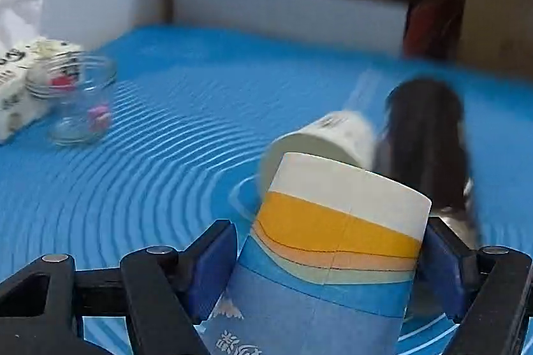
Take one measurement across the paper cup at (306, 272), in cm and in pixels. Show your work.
Physical size ≈ 4.4 cm
Edges: (240, 254), (407, 301)
Size in pixels = √((407 - 240)² + (301 - 254)²) = 173 px
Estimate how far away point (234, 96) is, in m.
0.46
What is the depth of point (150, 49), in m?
0.56
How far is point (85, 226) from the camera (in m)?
0.27
